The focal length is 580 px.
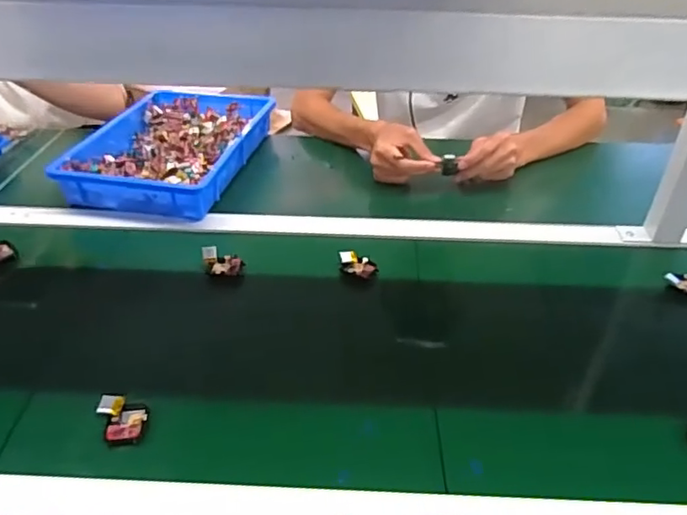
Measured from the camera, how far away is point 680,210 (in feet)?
2.51

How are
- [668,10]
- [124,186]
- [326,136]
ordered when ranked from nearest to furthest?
[668,10] < [124,186] < [326,136]

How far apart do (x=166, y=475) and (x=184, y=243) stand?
34.8 cm

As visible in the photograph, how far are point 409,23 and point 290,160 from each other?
0.73 meters

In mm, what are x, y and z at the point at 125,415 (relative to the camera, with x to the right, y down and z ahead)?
(-209, 151, 553)

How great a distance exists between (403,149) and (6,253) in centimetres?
57.6

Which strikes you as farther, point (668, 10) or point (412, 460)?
point (412, 460)

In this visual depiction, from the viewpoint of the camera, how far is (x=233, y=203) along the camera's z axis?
87.7cm

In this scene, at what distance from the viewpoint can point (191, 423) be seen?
1.825 feet

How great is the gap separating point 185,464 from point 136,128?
0.67m

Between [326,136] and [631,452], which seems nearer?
[631,452]

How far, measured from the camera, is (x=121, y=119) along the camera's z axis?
1.01m

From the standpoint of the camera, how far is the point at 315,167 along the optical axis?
38.29 inches

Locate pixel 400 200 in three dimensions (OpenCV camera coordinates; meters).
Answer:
(0.095, -0.095, 0.961)

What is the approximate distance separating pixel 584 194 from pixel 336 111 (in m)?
0.49

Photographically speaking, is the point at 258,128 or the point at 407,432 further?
the point at 258,128

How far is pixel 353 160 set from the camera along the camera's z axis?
3.282 ft

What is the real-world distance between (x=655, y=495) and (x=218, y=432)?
41.4 cm

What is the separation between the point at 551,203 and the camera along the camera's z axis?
44.31 inches

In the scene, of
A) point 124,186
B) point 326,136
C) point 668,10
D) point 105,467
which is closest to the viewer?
point 668,10

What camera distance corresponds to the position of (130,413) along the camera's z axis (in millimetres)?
556

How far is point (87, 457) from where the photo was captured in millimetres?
521

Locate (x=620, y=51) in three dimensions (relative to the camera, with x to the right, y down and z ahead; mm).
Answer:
(134, -100, 280)
